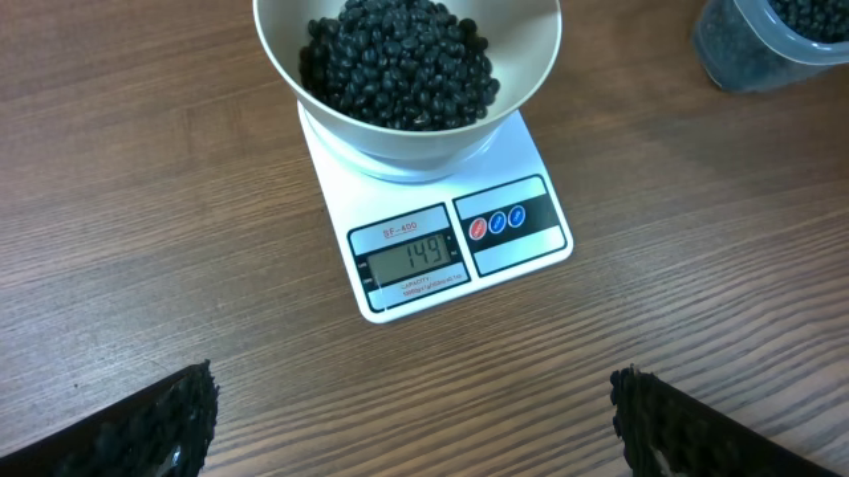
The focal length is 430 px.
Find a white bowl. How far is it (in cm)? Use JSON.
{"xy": [520, 25], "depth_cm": 27.5}
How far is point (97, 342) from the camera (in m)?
0.262
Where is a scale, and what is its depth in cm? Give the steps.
Position in the image: (449, 225)
Endpoints: (331, 217), (536, 148)
Span in the image = √((536 - 331)² + (217 - 148)²) = 216 px
Real span ≈ 15.1 cm
Distance from the camera = focal length · real span / span in the image = 430 · 15.1 / 216 = 30.1 cm
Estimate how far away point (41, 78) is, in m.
0.307
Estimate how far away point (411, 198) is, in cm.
28.6
